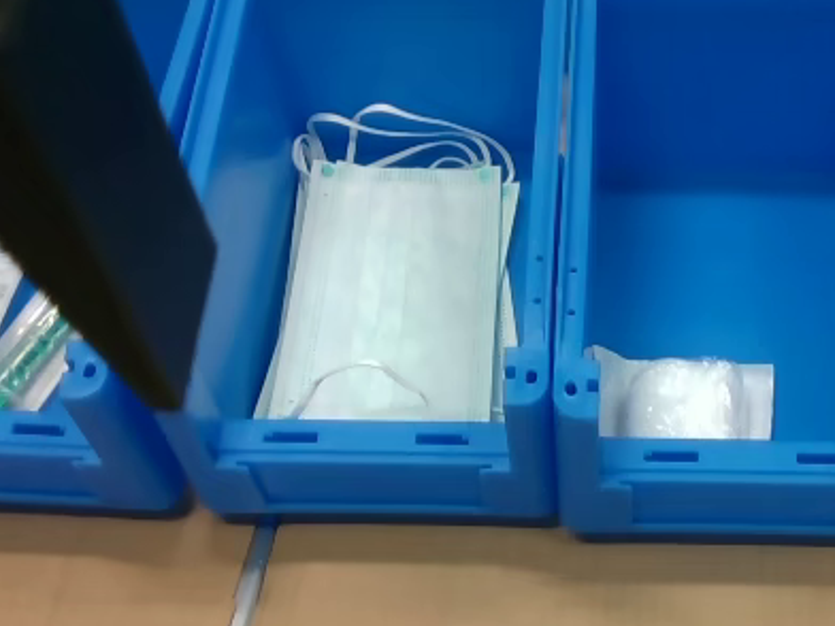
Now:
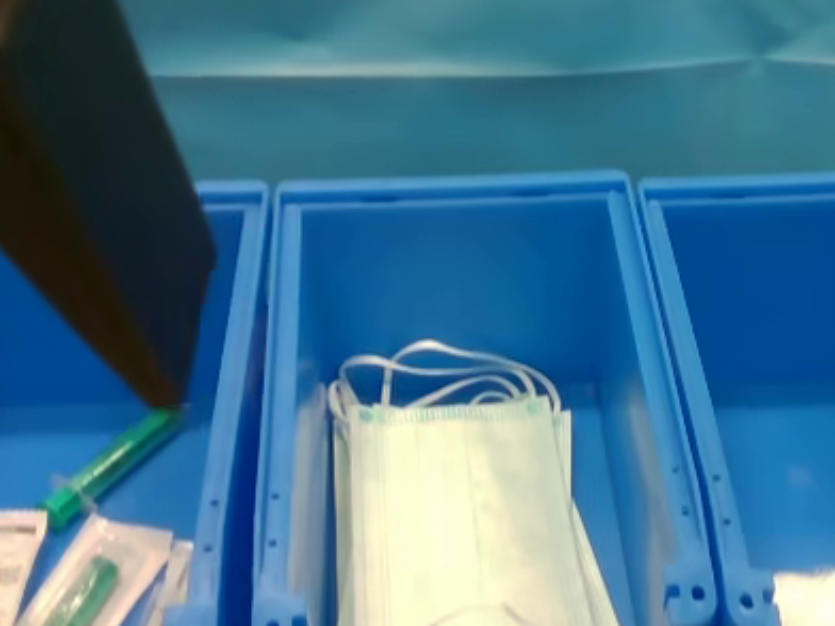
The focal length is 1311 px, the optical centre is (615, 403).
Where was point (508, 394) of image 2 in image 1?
[466, 161]
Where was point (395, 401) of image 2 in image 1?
[358, 159]
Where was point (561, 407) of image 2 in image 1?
[513, 178]
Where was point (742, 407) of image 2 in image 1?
[686, 192]
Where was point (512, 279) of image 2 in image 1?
[460, 52]
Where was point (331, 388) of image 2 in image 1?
[296, 142]
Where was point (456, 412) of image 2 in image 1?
[413, 174]
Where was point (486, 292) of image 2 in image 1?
[437, 62]
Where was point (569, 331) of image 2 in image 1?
[522, 104]
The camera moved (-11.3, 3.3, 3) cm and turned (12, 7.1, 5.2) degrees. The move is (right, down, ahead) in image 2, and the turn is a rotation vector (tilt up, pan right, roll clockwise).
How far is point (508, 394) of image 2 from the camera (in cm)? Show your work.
Match in image 1: (466, 161)
Lens distortion: small
Without the rotation = (466, 161) rotated by (-12, -7.1, -5.2) degrees = (292, 458)
Parallax in x = 292 − 508 = -216 px
Pixels from centre = 292 − 615 = -323 px
Depth = (focal length × move right − pixels from centre × move ahead) / parallax = (1311 × (-11.3) − (-323) × 3) / (-216) = (-14814.3 − (-969)) / (-216) = -13845.3 / (-216) = 64.1 cm
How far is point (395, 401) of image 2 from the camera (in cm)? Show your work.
Match in image 1: (358, 159)
Lens distortion: small
Without the rotation = (358, 159) rotated by (-12, -7.1, -5.2) degrees = (180, 465)
Parallax in x = 180 − 395 = -215 px
Pixels from centre = 180 − 615 = -435 px
Depth = (focal length × move right − pixels from centre × move ahead) / parallax = (1311 × (-11.3) − (-435) × 3) / (-215) = (-14814.3 − (-1305)) / (-215) = -13509.3 / (-215) = 62.8 cm
